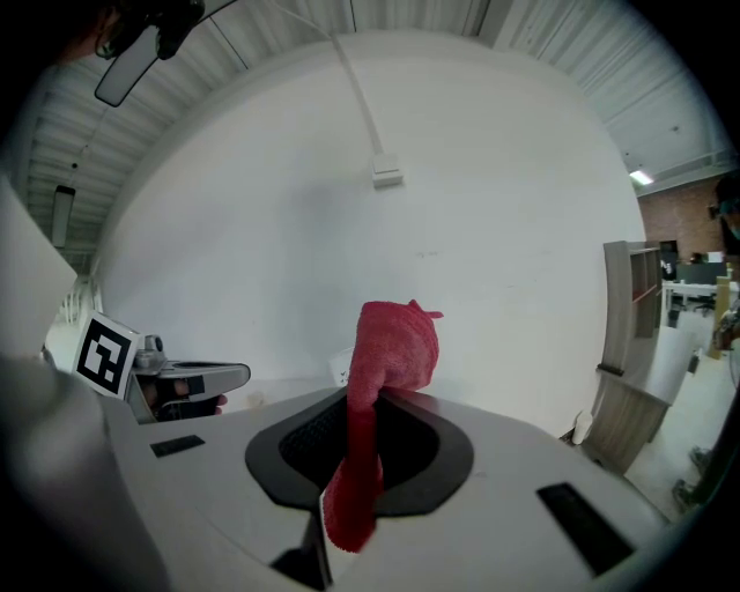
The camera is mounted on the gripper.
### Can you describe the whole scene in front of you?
A red cloth is held up in front of a plain white wall that has a small white box and a conduit on it. Another gripper-like device with a black-and-white square marker is at the left, and a grey wooden shelving unit stands at the right. Beyond the shelving is an office area with desks and a brick wall, under a white ribbed ceiling.

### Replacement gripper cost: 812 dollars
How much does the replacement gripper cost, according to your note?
812 dollars

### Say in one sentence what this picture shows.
It is a wide fisheye view of a gripper with a red cloth in an office-like room, facing a white wall.

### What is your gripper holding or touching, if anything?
It is holding a red cloth.

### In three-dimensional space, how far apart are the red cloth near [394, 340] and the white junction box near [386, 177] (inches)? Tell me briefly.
Approximately 18.1 in.

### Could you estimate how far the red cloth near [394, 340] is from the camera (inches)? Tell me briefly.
About 4.2 in.

